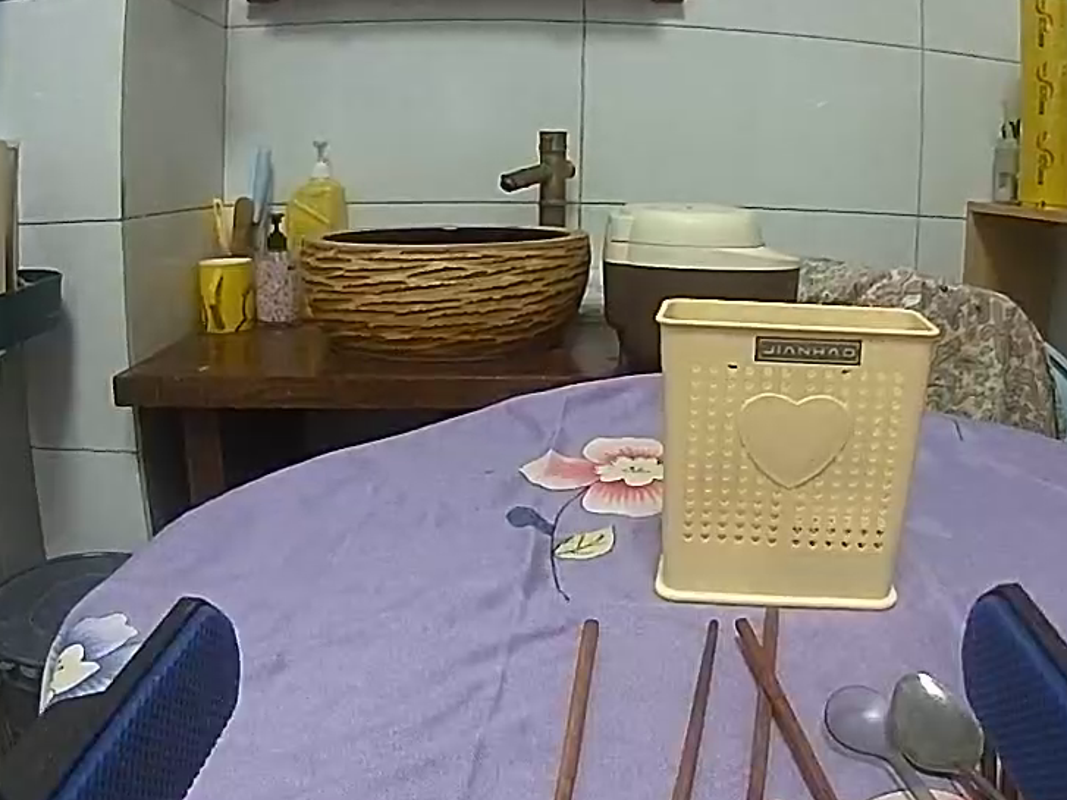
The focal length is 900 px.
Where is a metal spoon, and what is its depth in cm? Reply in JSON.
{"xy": [937, 731], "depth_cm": 31.9}
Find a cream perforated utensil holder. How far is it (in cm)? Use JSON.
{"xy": [790, 407], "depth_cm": 43.9}
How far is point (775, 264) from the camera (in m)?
1.00
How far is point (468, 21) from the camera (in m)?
1.37
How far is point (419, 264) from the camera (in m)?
1.01
